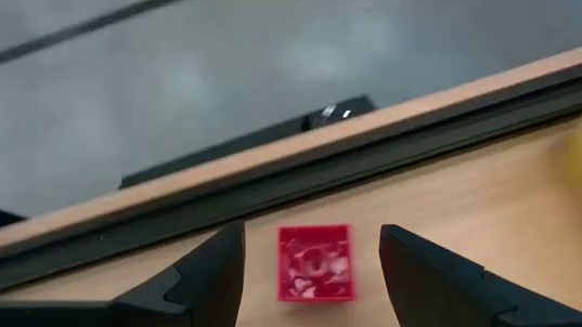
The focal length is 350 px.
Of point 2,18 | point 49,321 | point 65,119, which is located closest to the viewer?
point 49,321

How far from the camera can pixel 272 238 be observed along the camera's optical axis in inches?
7.09

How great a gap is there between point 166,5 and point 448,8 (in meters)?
1.04

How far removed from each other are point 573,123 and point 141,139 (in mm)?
1163

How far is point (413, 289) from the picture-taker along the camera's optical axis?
0.08 meters

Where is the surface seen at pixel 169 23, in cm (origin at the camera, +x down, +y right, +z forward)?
(-53.9, -46.9, 134.5)

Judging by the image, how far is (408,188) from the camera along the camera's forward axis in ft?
0.60

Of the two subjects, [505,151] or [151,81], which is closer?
[505,151]

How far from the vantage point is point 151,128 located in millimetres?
1165

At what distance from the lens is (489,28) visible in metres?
1.18

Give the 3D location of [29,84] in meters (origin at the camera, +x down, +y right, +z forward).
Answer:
(-0.305, -1.012, 1.307)

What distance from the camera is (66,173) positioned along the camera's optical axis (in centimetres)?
113.8

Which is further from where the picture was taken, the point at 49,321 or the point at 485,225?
the point at 485,225

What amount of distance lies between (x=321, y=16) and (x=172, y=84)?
0.57m

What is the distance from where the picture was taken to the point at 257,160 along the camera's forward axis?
0.18 m

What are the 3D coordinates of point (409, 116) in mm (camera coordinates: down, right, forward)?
(-23, 58, 179)

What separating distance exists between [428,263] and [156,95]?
1.27 metres

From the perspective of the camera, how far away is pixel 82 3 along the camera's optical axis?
147.4 cm

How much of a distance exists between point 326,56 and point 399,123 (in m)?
1.07

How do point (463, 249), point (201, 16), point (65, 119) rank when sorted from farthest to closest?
point (201, 16)
point (65, 119)
point (463, 249)

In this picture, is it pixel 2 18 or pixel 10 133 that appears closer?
pixel 10 133

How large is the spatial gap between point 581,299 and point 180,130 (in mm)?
1119

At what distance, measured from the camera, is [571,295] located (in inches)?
6.16
